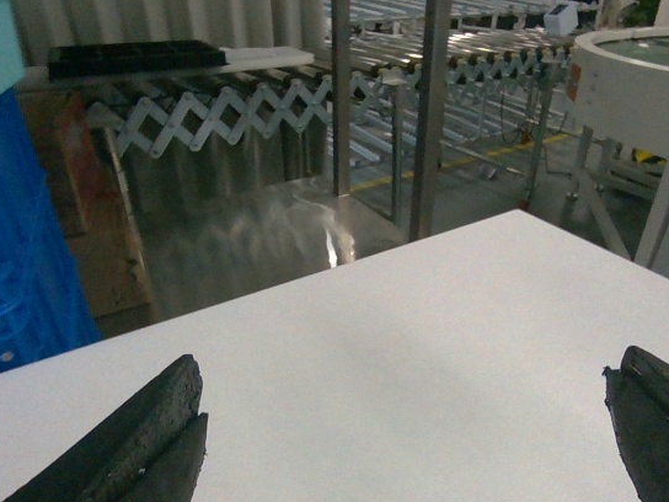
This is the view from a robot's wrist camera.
Range to the surface at column 332, row 431? Answer in metres. Tell me briefly.
Its depth is about 0.429 meters.
Farther one, the surface at column 434, row 124 or the blue crate at pixel column 11, row 262? Tell me briefly.
The surface at column 434, row 124, I'd say.
how far apart the white table at pixel column 429, row 324 and the blue crate at pixel column 11, row 262
Answer in metres. Tell me briefly.
About 0.433 meters apart.
depth from camera for the white table at pixel column 429, row 324
Answer in metres. Tell me briefly.
It's about 0.554 meters away.
What's the z-distance of the surface at column 3, row 222 from the camera? Answer in metres. Tell me briefly.
0.509 meters or so.
Verify: the surface at column 101, row 481 has smaller depth from the camera than the surface at column 419, row 496. Return a boolean.
True
